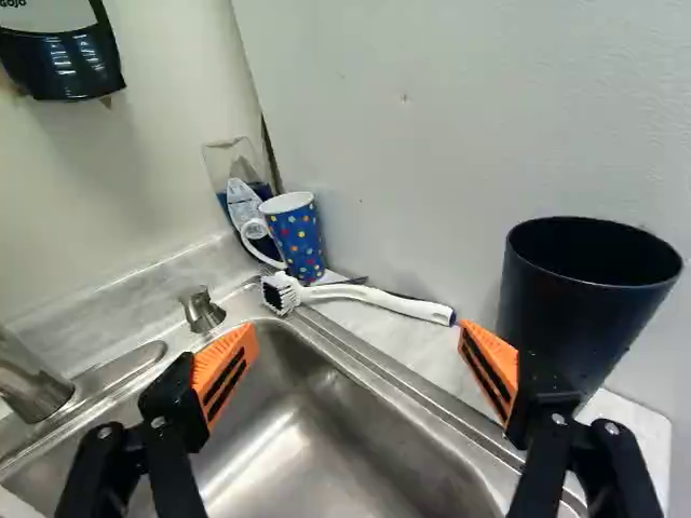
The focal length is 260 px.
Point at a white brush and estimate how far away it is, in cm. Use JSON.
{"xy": [284, 294], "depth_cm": 37.5}
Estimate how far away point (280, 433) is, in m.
0.436
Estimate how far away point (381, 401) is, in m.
0.272
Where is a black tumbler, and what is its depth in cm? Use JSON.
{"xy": [569, 307], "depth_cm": 14.3}
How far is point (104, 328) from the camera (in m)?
0.380
